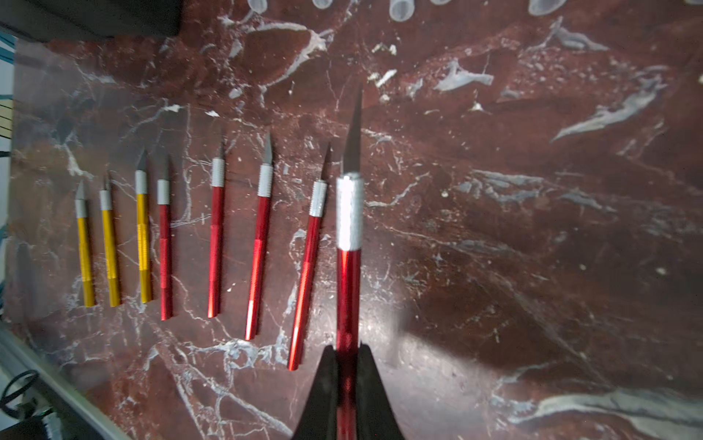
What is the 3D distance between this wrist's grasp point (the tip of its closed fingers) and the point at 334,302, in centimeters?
5.9

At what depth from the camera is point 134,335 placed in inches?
9.59

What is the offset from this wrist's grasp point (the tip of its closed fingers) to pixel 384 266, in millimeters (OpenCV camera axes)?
(22, -24, 45)

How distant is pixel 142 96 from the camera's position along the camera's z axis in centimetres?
24.0

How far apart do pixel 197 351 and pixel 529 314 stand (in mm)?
236

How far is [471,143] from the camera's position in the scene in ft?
0.40

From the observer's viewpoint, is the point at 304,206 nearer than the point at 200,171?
Yes

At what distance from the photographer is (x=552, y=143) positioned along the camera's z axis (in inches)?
4.31

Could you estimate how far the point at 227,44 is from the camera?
19.2 centimetres

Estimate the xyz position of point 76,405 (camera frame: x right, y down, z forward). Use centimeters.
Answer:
(-31.3, 20.5, 28.7)

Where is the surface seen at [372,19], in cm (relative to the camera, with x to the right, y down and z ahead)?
(1.6, -10.7, 14.4)

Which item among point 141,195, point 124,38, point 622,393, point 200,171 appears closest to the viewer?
point 622,393

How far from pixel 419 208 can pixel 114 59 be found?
0.35 metres

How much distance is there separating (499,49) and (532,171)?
56mm

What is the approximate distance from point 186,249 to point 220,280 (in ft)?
0.15

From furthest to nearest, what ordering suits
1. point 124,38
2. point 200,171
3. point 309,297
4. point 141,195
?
1. point 124,38
2. point 141,195
3. point 200,171
4. point 309,297

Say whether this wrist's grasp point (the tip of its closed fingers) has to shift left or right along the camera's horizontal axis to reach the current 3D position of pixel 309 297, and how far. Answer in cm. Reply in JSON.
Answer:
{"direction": "left", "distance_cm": 2.4}

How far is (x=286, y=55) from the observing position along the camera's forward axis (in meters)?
0.17

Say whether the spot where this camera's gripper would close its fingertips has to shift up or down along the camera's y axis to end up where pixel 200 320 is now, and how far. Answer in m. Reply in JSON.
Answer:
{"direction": "down", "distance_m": 0.029}

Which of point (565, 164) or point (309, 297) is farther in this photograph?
point (309, 297)

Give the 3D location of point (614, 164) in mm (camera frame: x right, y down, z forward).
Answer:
(111, -20, 101)

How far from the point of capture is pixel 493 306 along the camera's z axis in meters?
0.12

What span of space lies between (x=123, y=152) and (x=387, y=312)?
298 millimetres

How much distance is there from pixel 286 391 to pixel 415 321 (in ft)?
0.34

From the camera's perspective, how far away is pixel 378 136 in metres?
0.14

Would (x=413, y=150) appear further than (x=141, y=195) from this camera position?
No

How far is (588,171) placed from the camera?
104 mm
